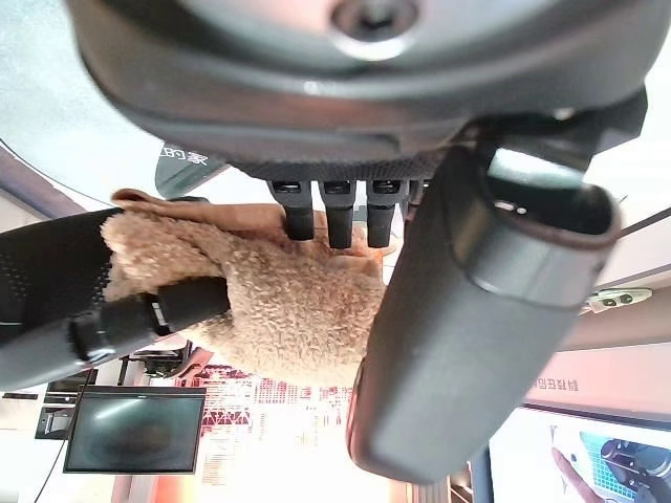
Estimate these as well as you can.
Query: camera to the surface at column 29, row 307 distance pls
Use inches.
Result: 5.6 inches
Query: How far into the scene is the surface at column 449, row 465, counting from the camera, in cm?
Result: 8.3 centimetres
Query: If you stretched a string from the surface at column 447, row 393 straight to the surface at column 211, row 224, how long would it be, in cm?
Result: 13.4 centimetres
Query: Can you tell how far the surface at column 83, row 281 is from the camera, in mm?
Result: 150 millimetres
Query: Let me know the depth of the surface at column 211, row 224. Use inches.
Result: 6.1 inches
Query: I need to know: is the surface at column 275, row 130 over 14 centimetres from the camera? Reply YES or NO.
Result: NO
